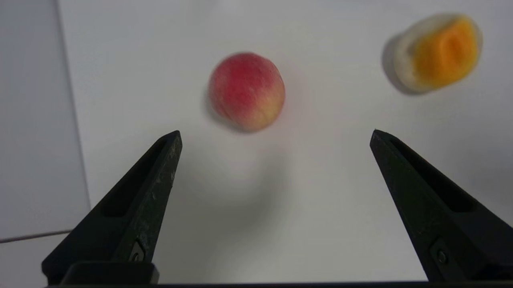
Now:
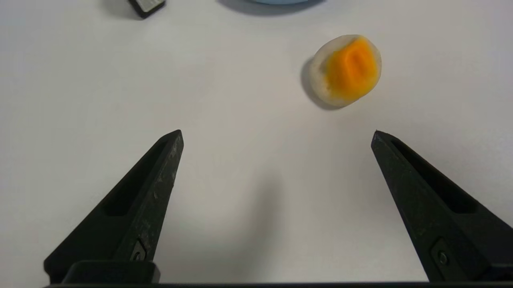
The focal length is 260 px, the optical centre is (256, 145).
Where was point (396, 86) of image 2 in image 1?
[494, 70]
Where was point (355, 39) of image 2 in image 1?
[456, 20]
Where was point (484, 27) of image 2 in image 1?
out of view
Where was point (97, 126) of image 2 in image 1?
[181, 102]
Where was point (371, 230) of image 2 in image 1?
hidden
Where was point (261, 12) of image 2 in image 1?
out of view
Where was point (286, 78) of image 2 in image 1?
[366, 58]
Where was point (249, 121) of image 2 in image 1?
[325, 103]
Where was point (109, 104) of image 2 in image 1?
[190, 81]
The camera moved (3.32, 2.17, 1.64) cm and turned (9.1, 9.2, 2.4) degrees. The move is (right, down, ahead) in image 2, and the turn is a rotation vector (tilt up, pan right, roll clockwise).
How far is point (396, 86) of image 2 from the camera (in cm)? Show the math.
Match in image 1: (494, 70)
Lens distortion: small
With the camera's turn undone = (494, 70) rotated by (-9.1, -9.2, -2.4) degrees = (419, 112)
Parallax in y = 112 - 86 = 26 px
Pixels from centre = 112 - 145 = -33 px
Depth = (focal length × move down - pixels from centre × move ahead) / parallax = (260 × 2.17 - (-33) × 1.64) / 26 = (564.2 - (-54.12)) / 26 = 618.32 / 26 = 23.8 cm
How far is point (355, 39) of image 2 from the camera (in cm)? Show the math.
Match in image 1: (456, 20)
Lens distortion: small
With the camera's turn undone = (456, 20) rotated by (-9.1, -9.2, -2.4) degrees = (384, 71)
Parallax in y = 71 - 39 = 32 px
Pixels from centre = 71 - 145 = -74 px
Depth = (focal length × move down - pixels from centre × move ahead) / parallax = (260 × 2.17 - (-74) × 1.64) / 32 = (564.2 - (-121.36)) / 32 = 685.56 / 32 = 21.4 cm
